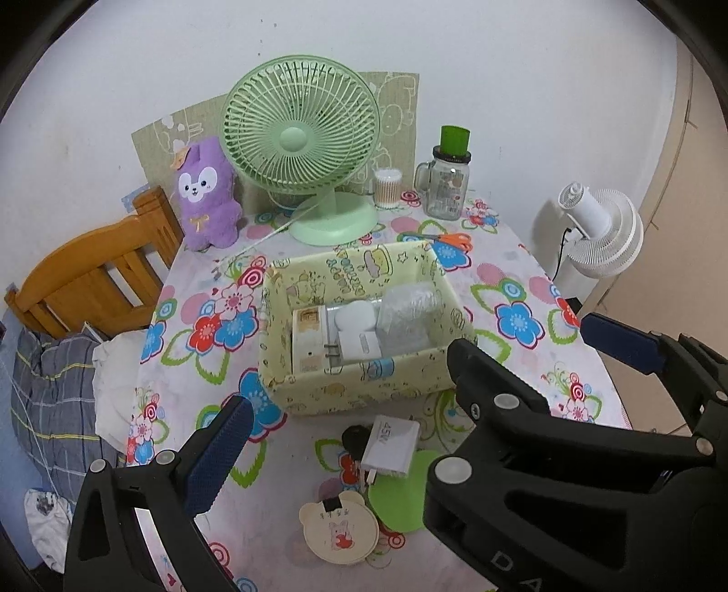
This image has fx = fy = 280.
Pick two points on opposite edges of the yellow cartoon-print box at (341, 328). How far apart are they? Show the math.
Actual size ≈ 19.5 cm
Edges: (259, 345), (461, 305)
Apparent size = √((461 − 259)² + (345 − 305)²) = 206 px
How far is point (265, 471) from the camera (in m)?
0.256
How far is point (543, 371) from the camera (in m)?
0.316
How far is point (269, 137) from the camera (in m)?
0.278
